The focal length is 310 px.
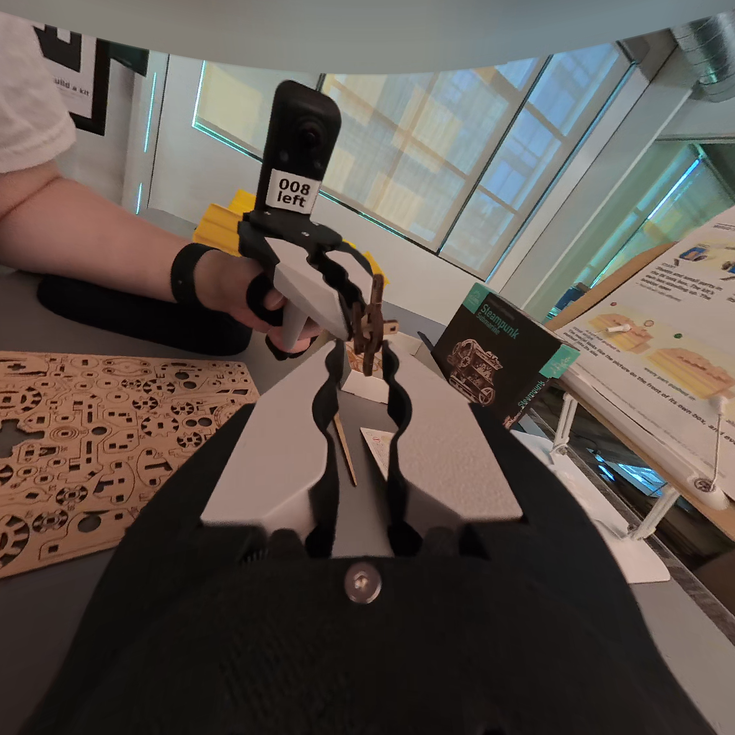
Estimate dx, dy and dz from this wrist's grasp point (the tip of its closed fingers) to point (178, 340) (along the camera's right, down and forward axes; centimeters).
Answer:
(-18.6, -1.4, 15.2)

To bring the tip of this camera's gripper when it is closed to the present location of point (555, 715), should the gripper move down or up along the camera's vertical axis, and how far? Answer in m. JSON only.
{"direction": "down", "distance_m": 0.056}

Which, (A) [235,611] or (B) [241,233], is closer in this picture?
(A) [235,611]

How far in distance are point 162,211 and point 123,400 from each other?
0.524 metres

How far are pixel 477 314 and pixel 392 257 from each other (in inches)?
107.91

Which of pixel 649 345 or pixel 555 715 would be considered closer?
pixel 555 715

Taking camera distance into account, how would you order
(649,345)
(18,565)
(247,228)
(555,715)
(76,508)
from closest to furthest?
(555,715) < (18,565) < (76,508) < (247,228) < (649,345)

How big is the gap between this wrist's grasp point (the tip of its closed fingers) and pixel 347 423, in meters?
0.198

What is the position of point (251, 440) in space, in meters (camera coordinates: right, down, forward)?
(-0.031, 0.019, 0.082)

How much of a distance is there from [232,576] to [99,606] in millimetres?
23

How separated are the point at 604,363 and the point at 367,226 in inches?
108.17

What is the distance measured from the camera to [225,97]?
7.045ft

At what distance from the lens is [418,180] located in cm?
274.0

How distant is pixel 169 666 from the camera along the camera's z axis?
0.042m

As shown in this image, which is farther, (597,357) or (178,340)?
(597,357)

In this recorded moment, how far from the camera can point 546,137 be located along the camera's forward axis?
2.790 metres

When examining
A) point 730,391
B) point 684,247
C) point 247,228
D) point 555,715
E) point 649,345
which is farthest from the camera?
point 684,247

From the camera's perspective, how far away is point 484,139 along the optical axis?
2685 millimetres

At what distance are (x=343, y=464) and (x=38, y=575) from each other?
7.64 inches

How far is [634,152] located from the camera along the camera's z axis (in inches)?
102.75

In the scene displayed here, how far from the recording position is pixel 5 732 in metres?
0.109

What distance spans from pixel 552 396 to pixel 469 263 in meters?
1.858

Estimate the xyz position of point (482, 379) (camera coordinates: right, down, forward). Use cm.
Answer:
(16.0, 1.7, 42.8)

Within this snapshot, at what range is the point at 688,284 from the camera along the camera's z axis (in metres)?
0.365

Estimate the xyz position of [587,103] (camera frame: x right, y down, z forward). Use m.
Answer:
(1.934, -2.320, 2.707)

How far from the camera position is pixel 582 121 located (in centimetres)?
278.5

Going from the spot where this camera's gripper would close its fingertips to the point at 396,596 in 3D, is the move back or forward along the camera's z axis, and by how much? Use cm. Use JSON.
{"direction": "back", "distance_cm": 10.5}
